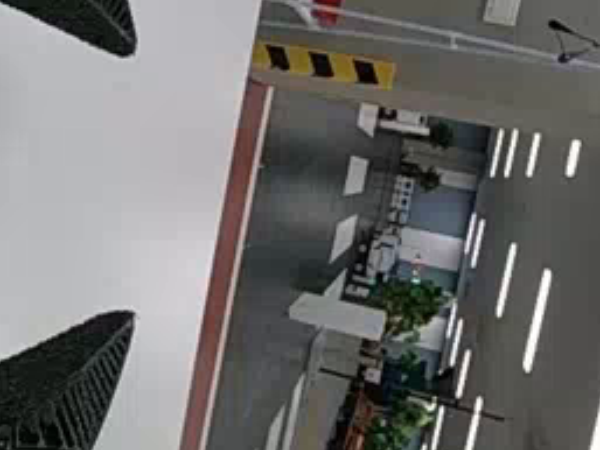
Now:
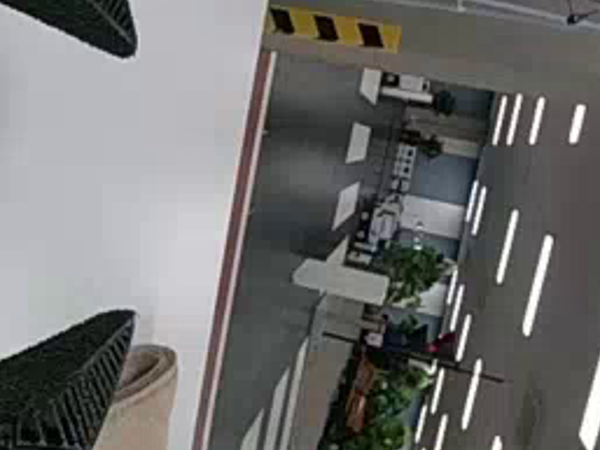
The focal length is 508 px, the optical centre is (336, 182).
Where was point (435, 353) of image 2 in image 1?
[434, 390]
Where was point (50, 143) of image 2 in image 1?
[5, 205]
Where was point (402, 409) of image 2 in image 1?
[401, 448]
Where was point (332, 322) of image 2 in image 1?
[329, 359]
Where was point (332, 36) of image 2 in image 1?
[328, 72]
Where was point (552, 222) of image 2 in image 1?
[550, 256]
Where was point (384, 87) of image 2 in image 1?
[381, 120]
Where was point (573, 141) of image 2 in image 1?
[569, 174]
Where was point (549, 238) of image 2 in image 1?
[548, 273]
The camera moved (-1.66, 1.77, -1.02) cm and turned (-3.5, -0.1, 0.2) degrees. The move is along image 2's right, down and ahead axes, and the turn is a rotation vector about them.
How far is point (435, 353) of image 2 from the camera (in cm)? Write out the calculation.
Same point in image 1: (434, 390)
Lens distortion: small
Corrected for the turn = (434, 390) rotated by (3.5, 0.1, -0.2) degrees = (433, 354)
Parallax in x = 433 - 435 = -2 px, too small to triangulate
Estimated depth ~ 643.9 cm
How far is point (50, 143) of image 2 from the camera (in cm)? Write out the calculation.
Same point in image 1: (5, 205)
Lens distortion: small
Corrected for the turn = (5, 205) rotated by (3.5, 0.1, -0.2) degrees = (7, 175)
Parallax in x = 7 - 50 = -43 px
Pixels from centre = 7 - 336 = -329 px
Depth = (focal length * move right - pixels from centre * move ahead) / parallax = (508 * (-1.66) - (-329) * (-1.02)) / (-43) = (-843.28 - 335.58) / (-43) = -1178.86 / (-43) = 27.4 cm
